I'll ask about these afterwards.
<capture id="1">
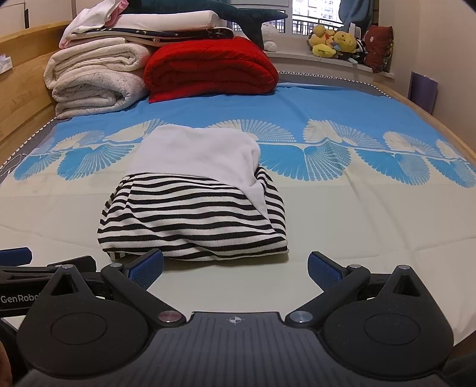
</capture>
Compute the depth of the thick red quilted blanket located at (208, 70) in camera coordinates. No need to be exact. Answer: Depth: 78 centimeters.
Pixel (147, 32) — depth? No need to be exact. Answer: 72 centimeters.
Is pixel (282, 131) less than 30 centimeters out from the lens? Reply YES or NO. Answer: NO
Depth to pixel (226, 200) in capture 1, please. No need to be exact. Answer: 30 centimeters.
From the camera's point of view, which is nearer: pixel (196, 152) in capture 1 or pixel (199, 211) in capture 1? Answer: Pixel (199, 211) in capture 1 is in front.
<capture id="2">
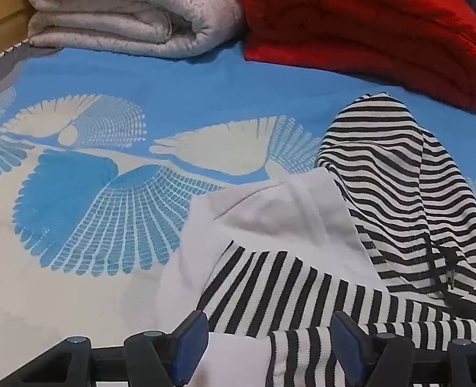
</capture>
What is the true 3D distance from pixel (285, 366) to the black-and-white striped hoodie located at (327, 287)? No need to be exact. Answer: Straight line: 8 centimeters.
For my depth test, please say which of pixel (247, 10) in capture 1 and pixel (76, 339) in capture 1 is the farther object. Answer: Pixel (247, 10) in capture 1, I'd say.
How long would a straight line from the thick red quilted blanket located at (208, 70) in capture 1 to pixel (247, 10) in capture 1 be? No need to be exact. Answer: Estimated: 39 centimeters.
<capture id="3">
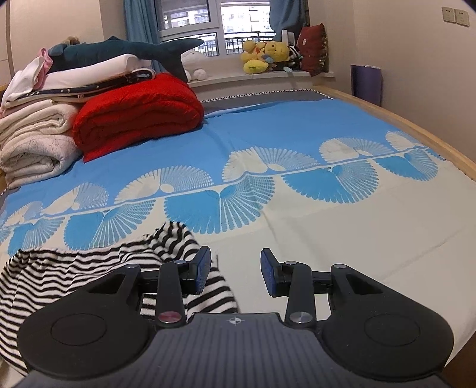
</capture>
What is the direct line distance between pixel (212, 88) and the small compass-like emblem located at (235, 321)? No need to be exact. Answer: About 140 centimeters apart.
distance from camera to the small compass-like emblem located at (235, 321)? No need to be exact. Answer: That's 6 centimeters.
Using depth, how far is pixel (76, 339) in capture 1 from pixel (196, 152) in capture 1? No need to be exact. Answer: Somewhere around 35 centimeters.
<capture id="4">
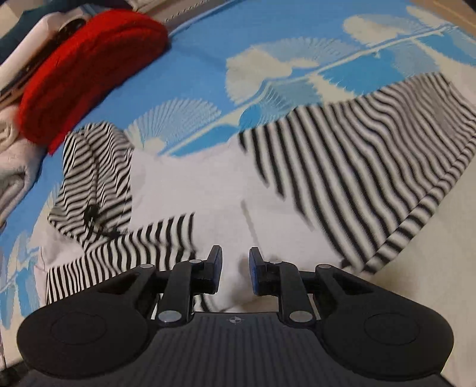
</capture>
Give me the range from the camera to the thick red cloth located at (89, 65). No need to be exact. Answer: Roughly 44 centimeters.
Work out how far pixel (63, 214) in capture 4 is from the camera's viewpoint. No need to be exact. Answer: Approximately 32 centimeters.
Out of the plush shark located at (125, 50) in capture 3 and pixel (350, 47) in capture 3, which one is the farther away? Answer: Pixel (350, 47) in capture 3.
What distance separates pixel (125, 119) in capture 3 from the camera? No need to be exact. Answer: Maybe 76 centimeters.
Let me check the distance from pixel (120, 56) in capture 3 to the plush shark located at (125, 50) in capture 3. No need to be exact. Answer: It comes to 8 centimeters.
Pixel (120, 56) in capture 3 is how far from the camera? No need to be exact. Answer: About 72 centimeters from the camera.
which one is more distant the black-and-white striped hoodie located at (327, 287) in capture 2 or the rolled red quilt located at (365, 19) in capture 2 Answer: Probably the rolled red quilt.
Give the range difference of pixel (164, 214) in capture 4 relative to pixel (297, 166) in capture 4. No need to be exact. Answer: 4 centimeters, approximately.
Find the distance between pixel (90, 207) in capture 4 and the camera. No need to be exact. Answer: Roughly 30 centimeters.
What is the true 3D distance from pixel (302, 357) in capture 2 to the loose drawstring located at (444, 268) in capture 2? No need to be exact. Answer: I'd say 16 centimeters.
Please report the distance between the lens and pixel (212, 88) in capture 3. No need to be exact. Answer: 125 centimeters, roughly.
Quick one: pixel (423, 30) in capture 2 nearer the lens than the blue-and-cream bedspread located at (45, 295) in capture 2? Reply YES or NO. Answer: NO
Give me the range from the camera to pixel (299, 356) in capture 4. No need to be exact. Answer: Roughly 4 centimeters from the viewpoint.
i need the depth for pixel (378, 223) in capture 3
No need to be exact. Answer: It's roughly 37 centimeters from the lens.
